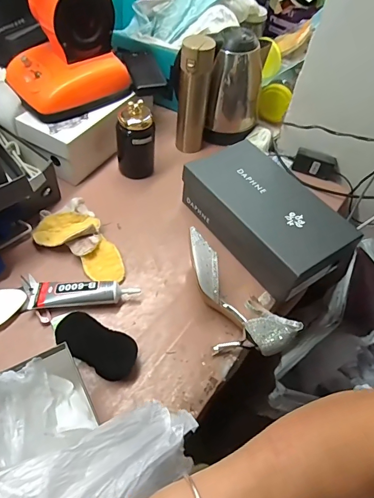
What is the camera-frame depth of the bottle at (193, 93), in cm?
80.9
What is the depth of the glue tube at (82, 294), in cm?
62.3
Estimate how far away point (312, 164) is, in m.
0.825
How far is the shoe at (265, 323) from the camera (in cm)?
59.8
